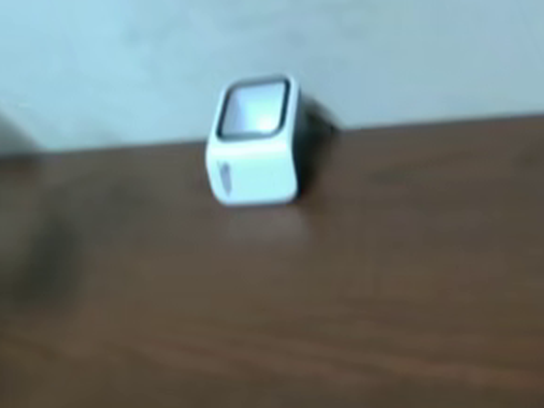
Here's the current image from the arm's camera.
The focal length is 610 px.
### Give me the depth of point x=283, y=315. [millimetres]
467 mm

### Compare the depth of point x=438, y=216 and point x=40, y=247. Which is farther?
point x=40, y=247

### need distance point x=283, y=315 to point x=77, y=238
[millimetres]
272 mm

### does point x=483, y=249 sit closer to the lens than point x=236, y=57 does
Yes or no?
yes

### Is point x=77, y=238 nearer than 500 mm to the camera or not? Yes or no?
no

